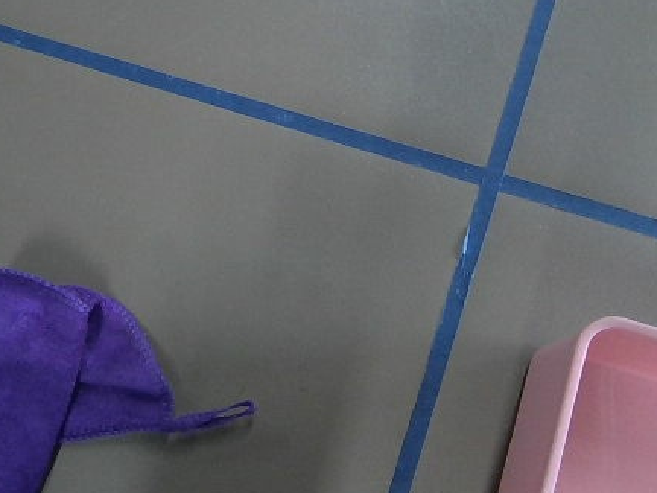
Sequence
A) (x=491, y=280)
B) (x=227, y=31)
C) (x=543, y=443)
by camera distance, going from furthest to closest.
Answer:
(x=227, y=31) → (x=491, y=280) → (x=543, y=443)

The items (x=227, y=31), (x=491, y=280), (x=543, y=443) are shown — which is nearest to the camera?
(x=543, y=443)

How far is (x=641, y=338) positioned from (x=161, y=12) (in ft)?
1.02

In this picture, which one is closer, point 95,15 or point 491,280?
point 491,280

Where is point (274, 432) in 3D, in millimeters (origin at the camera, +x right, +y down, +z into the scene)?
(-29, 98, 377)

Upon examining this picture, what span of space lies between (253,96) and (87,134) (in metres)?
0.10

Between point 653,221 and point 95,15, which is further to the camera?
point 95,15

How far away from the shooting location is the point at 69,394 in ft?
1.20

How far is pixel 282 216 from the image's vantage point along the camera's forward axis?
1.288 feet

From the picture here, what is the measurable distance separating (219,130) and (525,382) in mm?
217

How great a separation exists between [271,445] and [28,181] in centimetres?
20.3

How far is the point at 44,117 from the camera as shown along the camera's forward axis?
15.93 inches

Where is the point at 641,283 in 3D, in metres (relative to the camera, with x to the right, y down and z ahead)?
(0.165, 0.019, 0.382)

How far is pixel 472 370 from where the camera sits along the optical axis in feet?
1.24

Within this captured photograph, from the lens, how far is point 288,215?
1.288ft

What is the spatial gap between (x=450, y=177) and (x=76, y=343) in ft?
0.72

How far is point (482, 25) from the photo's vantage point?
405 mm

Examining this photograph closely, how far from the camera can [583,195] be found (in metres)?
0.39

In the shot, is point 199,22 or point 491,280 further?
point 199,22

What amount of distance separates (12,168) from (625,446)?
14.42 inches

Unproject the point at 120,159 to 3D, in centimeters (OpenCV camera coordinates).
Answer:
(-12.0, -5.1, 40.0)

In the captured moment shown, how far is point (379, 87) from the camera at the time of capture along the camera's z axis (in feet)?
1.32

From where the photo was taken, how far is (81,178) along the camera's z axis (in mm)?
399
